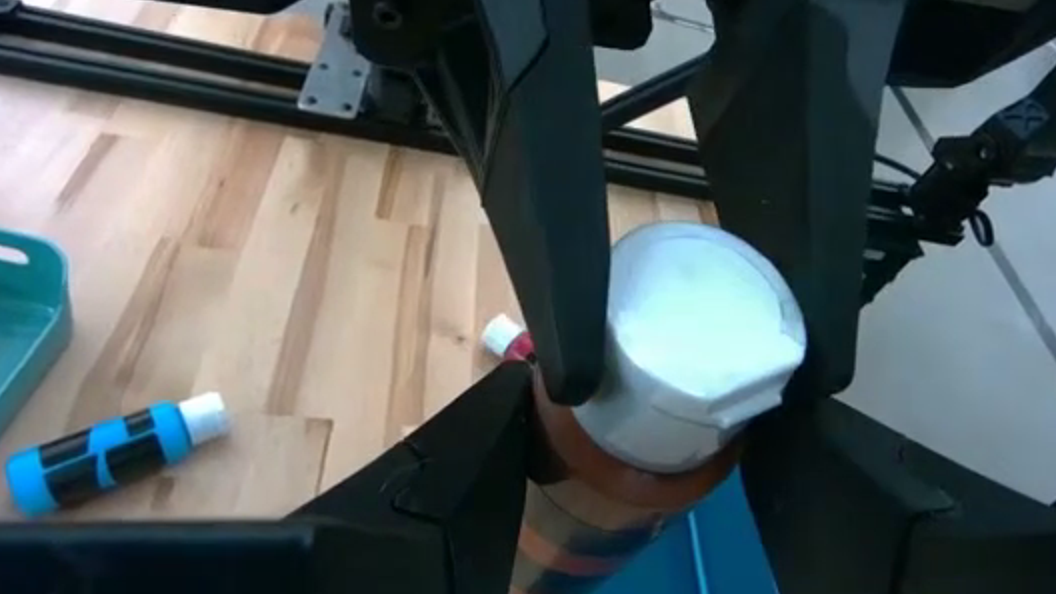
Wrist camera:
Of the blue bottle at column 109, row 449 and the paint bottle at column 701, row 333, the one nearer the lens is the paint bottle.
